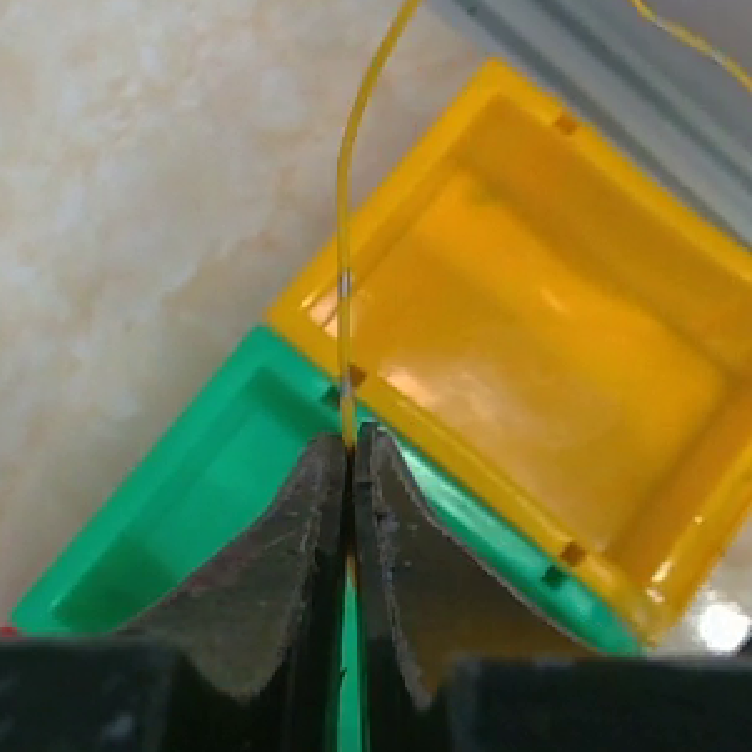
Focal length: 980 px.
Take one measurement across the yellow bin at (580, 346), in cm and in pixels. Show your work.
Actual span ≈ 11.8 cm
Edge pixels: (461, 481), (689, 210)
Span in pixels = sqrt((689 - 461)^2 + (481 - 210)^2) = 354 px
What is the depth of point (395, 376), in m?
0.389
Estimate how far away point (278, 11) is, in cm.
41.6
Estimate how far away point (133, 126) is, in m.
0.405
